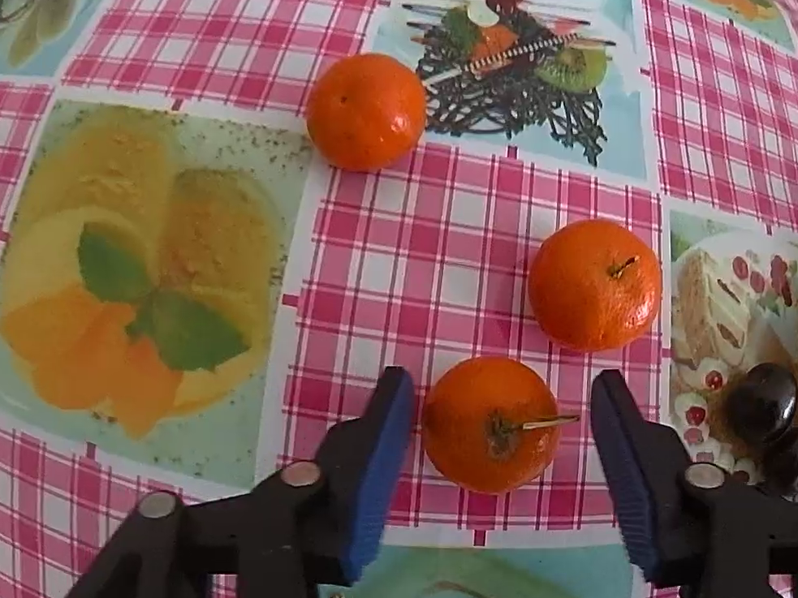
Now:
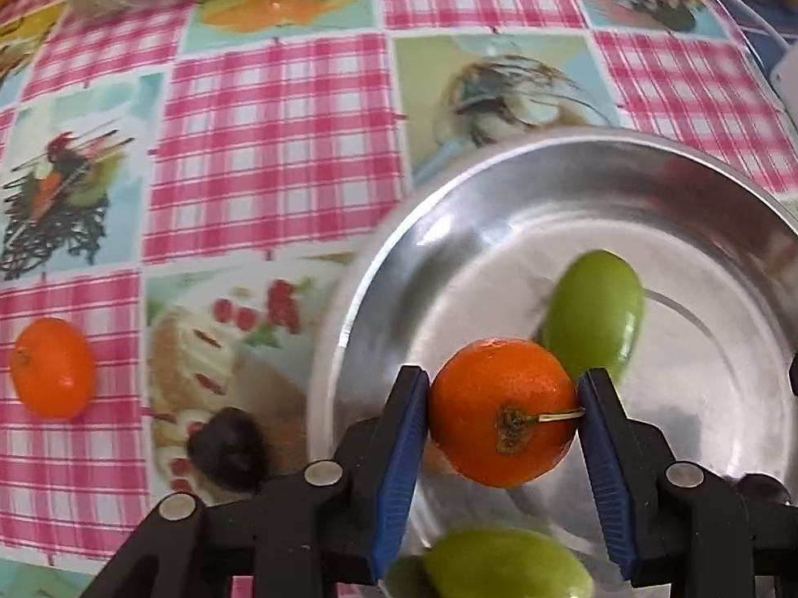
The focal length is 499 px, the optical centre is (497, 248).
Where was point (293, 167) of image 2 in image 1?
[770, 155]
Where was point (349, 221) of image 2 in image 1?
out of view
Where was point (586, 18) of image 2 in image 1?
out of view
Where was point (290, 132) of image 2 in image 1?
[762, 121]
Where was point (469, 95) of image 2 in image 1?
out of view
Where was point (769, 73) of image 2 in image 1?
out of view
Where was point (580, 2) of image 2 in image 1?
out of view
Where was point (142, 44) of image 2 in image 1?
out of view
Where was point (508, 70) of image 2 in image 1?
out of view
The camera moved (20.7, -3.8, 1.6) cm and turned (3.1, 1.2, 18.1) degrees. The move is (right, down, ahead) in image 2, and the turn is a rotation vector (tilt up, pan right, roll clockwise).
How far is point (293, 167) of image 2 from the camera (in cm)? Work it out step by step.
In image 1: (770, 155)
Lens distortion: too large to triangulate
Depth by eye ~ 21.1 cm
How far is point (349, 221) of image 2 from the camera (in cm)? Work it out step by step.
In image 1: out of view, so can't triangulate
Depth by eye ~ 20.5 cm
